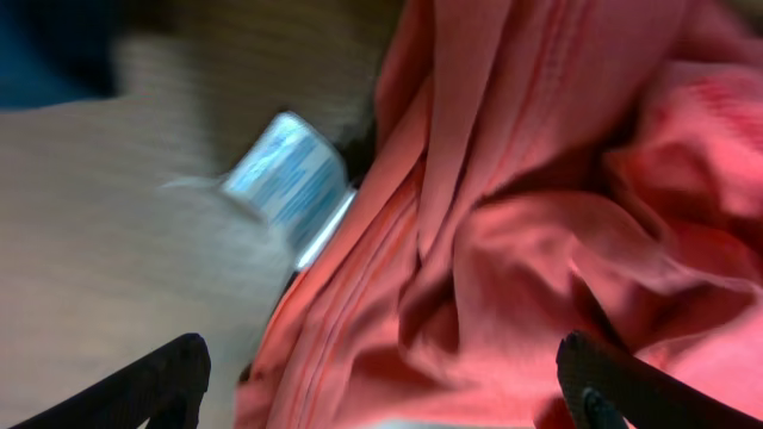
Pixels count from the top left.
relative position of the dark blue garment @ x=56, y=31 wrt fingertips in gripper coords Left: 5.9 centimetres, then up: 7.1 centimetres, then forward: 0.7 centimetres.
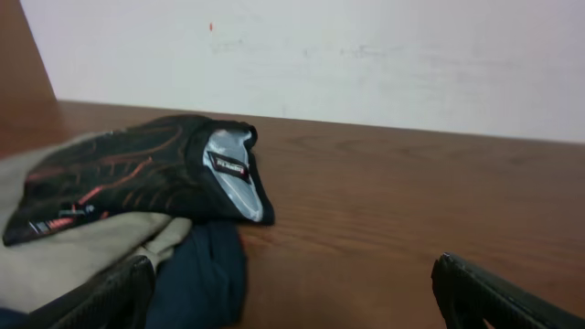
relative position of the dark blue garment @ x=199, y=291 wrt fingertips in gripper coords Left: 7.3 centimetres, then down: 11.6 centimetres, then forward: 9.1 centimetres.
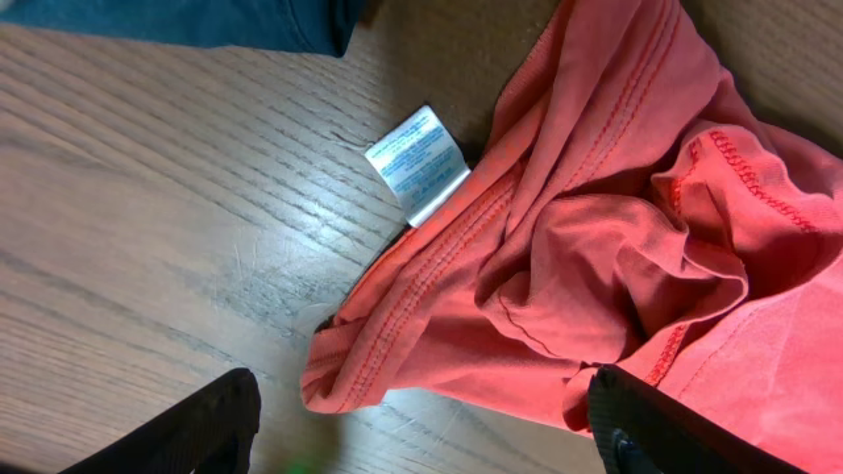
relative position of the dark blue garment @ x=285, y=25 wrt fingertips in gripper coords Left: 4.0 centimetres, then up: 7.3 centimetres, then forward: 6.7 centimetres.
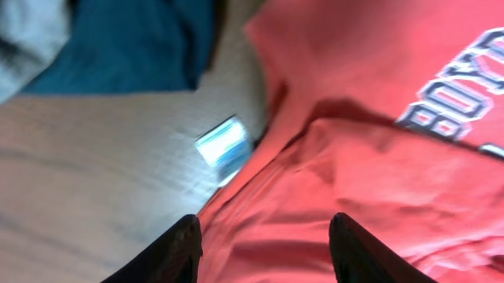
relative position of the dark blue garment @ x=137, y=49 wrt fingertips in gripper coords Left: 6.6 centimetres, then up: 4.7 centimetres, then forward: 7.7 centimetres.
